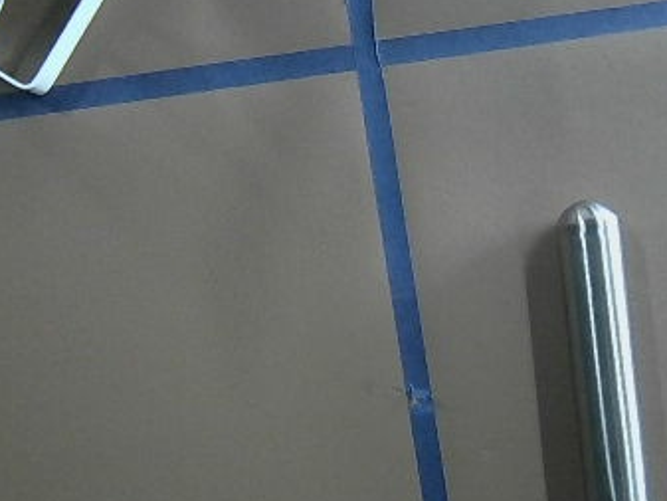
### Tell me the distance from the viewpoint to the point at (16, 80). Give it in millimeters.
359

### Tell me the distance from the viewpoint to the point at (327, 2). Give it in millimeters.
356

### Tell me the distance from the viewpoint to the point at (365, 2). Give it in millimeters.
356

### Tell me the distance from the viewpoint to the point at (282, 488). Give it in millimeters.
358

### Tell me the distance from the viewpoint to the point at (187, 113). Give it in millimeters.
358

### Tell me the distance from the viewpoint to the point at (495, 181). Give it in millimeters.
355

